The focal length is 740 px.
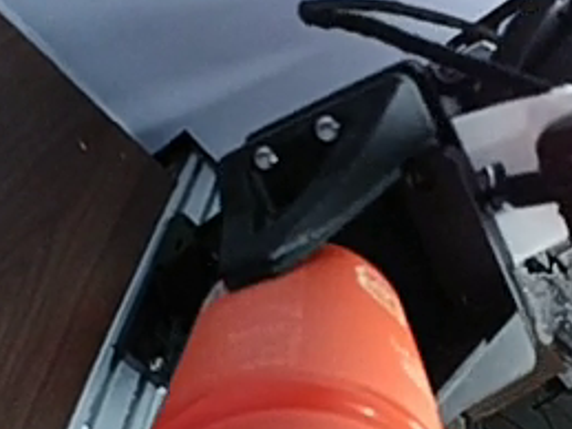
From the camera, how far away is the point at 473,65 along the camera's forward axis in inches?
11.06

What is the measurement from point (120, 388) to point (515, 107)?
0.441 m

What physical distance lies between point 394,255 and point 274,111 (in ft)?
1.921

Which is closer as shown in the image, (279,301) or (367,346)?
(367,346)

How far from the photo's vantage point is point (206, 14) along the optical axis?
74.2 centimetres

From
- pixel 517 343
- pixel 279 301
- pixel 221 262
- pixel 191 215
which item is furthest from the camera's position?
pixel 191 215

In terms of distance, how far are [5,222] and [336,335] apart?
0.507m

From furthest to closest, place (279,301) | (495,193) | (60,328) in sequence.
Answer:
1. (60,328)
2. (495,193)
3. (279,301)

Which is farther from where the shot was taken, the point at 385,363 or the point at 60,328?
the point at 60,328

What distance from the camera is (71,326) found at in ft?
1.861

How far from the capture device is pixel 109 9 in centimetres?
74.9

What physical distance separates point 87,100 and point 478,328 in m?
0.602

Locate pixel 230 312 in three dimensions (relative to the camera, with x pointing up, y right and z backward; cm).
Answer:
(-1.9, -1.1, -14.1)

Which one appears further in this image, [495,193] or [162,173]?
[162,173]

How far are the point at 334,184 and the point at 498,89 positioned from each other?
0.128 metres

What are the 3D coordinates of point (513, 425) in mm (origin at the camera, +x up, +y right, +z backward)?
(-942, 1018, -3133)

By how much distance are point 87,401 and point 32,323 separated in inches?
2.84

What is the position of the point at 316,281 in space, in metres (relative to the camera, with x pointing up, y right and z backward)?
(-0.013, 0.006, -0.147)

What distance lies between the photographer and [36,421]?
0.493 metres

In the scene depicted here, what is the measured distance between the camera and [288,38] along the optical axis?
74.5 centimetres

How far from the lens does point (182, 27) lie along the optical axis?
0.752 metres

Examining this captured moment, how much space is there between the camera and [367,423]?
0.091 metres

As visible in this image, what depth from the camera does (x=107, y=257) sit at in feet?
2.100
